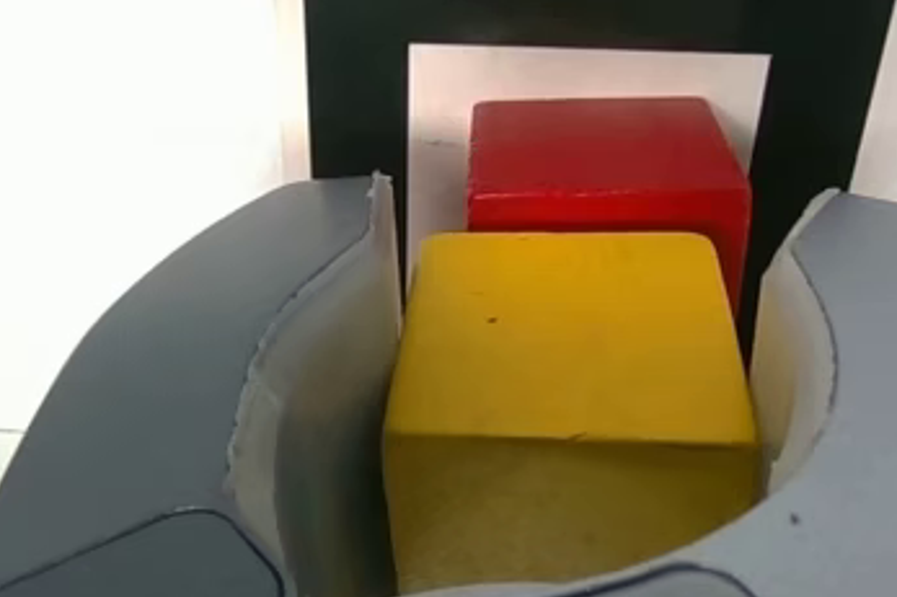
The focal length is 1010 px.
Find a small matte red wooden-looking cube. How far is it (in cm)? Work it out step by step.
Location: (634, 164)
Endpoints: (468, 172), (748, 207)
Apparent size = sqrt((748 - 468)^2 + (207 - 172)^2) = 282 px
Real size ≈ 4.0 cm
Depth = focal length * real size / apparent size = 1010 * 4.0 / 282 = 14.3 cm
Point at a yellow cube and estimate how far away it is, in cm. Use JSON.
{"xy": [593, 370], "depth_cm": 11.4}
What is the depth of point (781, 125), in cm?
17.6
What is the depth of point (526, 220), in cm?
14.5
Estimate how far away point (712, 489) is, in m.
0.107
